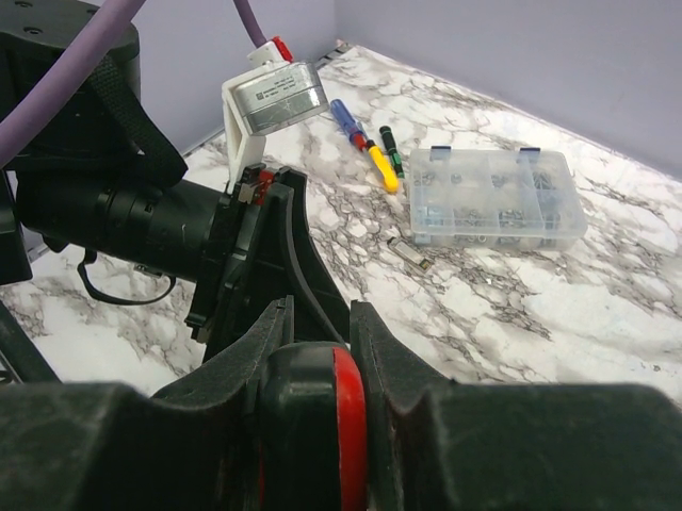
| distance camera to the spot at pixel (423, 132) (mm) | 642 |
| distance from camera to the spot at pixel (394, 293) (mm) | 485 |
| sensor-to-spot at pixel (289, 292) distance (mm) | 213 |
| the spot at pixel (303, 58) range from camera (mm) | 790 |
